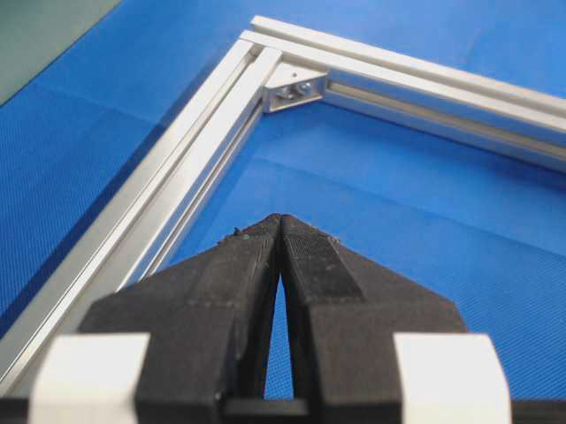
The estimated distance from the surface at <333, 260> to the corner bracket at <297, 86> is 24.9 cm.
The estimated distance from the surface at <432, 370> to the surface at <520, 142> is 29.3 cm.
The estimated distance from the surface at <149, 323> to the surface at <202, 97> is 25.4 cm.
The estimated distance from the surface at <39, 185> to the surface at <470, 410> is 27.7 cm.
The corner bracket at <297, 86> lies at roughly 33.6 cm from the camera.
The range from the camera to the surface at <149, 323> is 7.1 cm.
